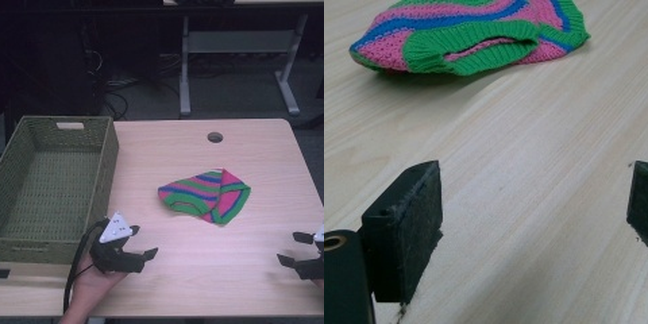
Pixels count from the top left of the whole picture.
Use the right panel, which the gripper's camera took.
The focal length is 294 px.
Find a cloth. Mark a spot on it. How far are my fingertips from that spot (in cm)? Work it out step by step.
Where the fingertips would meet: pixel (535, 181), depth ≈ 11.4 cm
Cloth: pixel (470, 33), depth ≈ 22.6 cm
Ahead = object depth − fingertip depth = 22.6 − 11.4 = 11.2 cm
Right of the fingertips ≈ -4.1 cm
Down from the fingertips ≈ -10.7 cm
Total distance = √(ahead² + right² + down²) = √(11.2² + (-4.1)² + (-10.7)²) = 16.0 cm
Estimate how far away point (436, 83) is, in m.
0.221
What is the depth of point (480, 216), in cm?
15.9
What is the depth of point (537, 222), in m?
0.159
